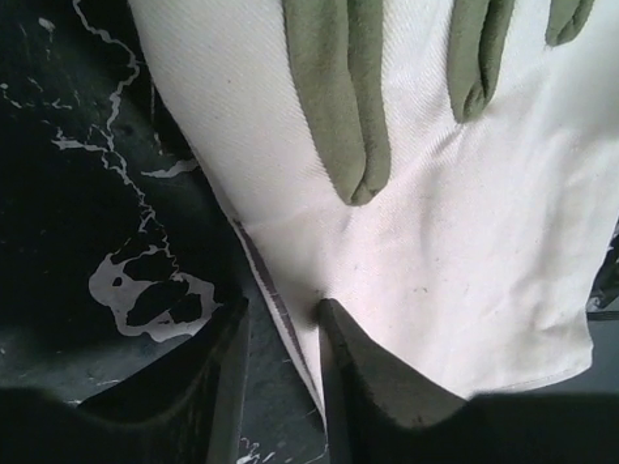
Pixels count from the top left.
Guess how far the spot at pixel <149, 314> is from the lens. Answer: 13 cm
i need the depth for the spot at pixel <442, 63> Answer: 12 cm
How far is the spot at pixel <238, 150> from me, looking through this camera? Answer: 10 cm
